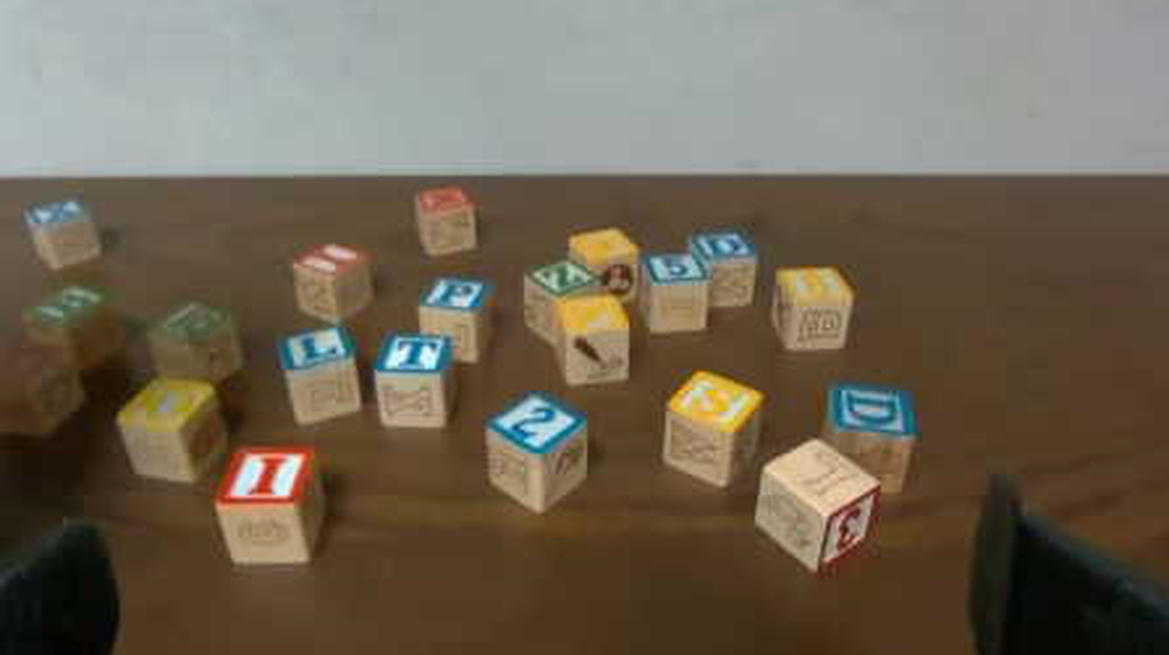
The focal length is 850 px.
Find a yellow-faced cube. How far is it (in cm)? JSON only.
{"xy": [811, 294], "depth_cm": 41.9}
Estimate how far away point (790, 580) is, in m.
0.31
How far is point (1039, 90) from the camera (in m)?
0.59
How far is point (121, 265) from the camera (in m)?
0.52
